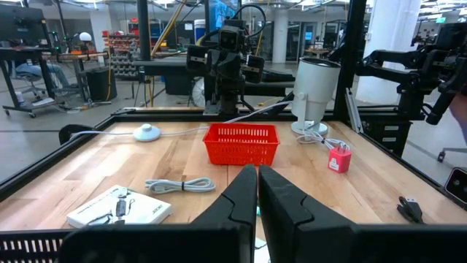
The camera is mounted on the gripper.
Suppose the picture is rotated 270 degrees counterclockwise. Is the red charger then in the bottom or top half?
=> Bottom
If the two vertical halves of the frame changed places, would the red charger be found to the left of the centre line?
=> Yes
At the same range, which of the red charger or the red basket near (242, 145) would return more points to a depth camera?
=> The red basket
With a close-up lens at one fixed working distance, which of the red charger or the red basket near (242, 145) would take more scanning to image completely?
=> The red basket
